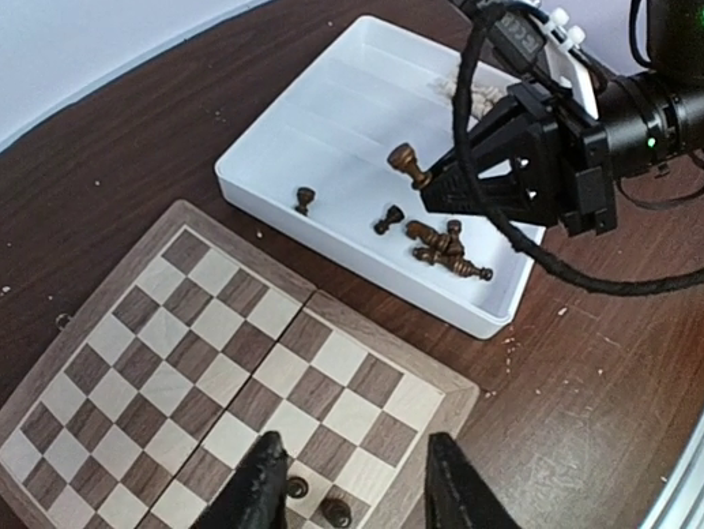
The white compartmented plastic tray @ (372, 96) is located 42.6 centimeters from the end effector's fingertips.
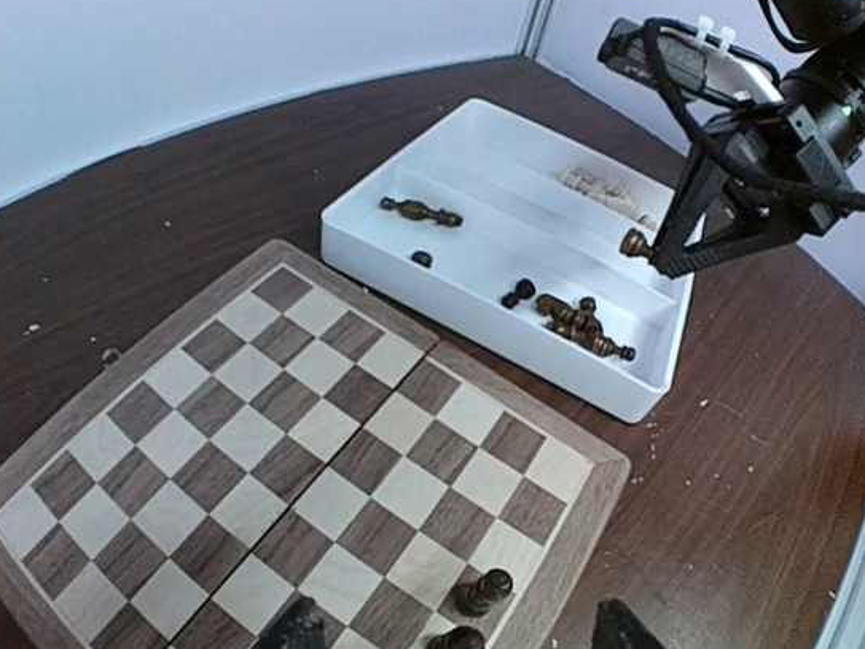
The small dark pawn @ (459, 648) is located 11.3 centimeters from the end effector's fingertips.
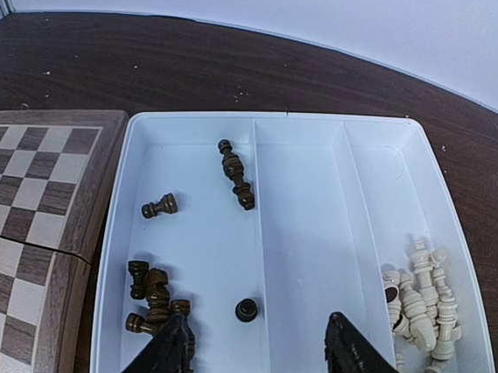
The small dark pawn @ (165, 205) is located 14.8 centimeters from the end effector's fingertips.
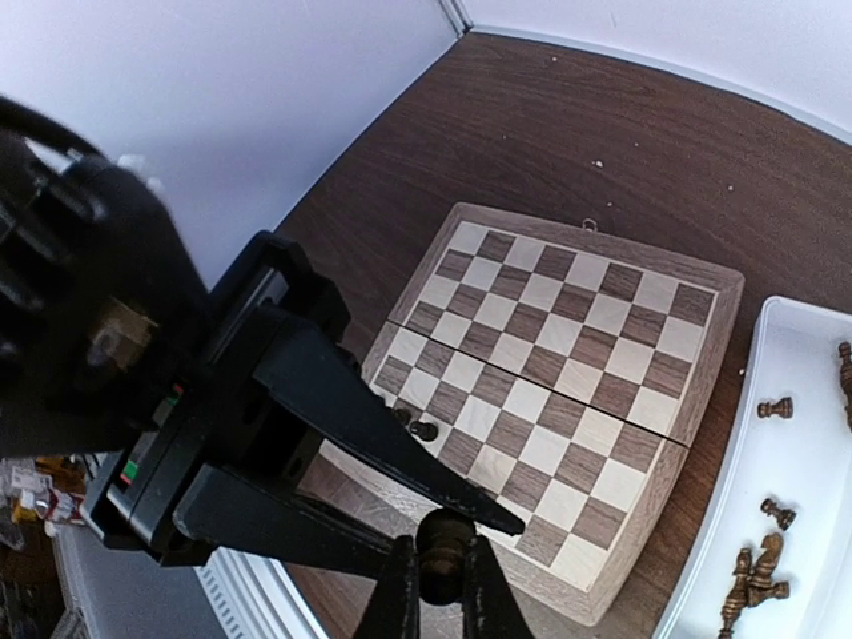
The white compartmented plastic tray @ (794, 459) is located 30.6 centimeters from the end effector's fingertips.
